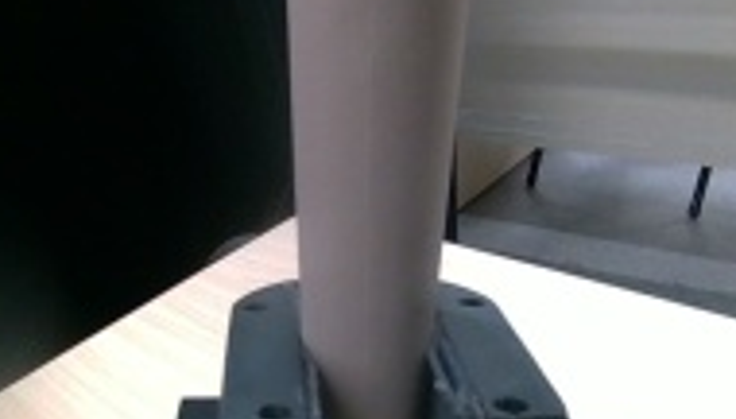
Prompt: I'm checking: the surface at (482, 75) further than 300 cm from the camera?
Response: No

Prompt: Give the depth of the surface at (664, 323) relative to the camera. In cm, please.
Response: The surface at (664, 323) sits 52 cm from the camera.

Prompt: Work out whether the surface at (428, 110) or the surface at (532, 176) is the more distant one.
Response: When the surface at (428, 110) and the surface at (532, 176) are compared by camera distance, the farther is the surface at (532, 176).

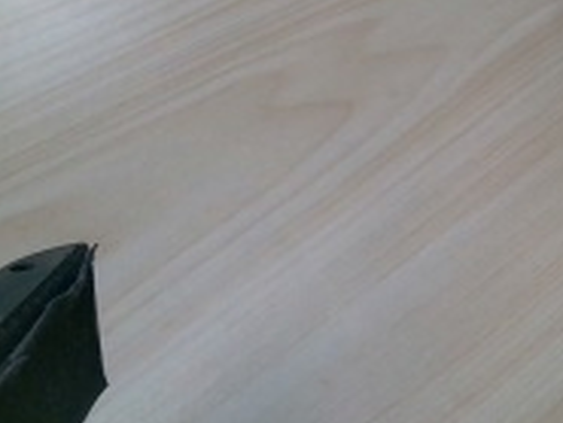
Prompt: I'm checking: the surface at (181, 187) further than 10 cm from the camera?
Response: Yes

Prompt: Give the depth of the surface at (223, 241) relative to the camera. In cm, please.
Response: The surface at (223, 241) sits 17 cm from the camera.

